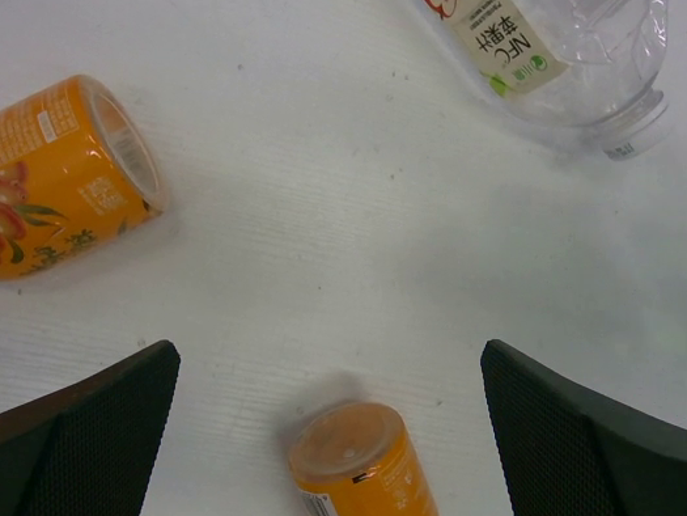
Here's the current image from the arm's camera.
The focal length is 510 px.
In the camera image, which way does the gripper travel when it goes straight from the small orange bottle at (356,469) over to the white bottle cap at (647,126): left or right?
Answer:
right
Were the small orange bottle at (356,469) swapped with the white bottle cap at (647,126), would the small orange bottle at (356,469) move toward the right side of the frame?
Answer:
yes
